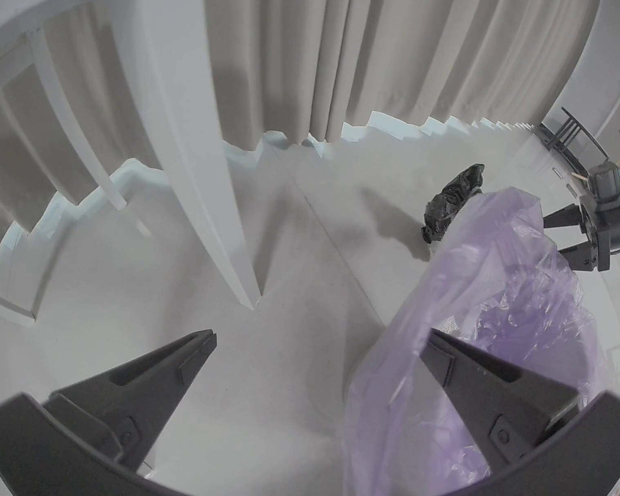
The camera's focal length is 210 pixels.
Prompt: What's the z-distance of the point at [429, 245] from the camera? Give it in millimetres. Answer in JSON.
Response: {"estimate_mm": 433}

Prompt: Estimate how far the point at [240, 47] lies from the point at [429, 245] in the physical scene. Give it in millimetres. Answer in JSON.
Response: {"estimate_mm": 545}

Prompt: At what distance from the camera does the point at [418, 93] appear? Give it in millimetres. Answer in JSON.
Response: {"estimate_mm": 533}

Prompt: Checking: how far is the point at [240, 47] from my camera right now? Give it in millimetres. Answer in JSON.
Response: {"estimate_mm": 262}

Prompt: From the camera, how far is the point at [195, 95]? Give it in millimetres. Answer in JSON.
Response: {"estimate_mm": 63}

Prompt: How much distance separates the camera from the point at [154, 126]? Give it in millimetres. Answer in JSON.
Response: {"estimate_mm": 67}

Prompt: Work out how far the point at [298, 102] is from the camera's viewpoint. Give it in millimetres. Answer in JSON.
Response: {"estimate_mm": 404}

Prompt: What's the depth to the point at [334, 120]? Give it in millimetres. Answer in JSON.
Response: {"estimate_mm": 461}

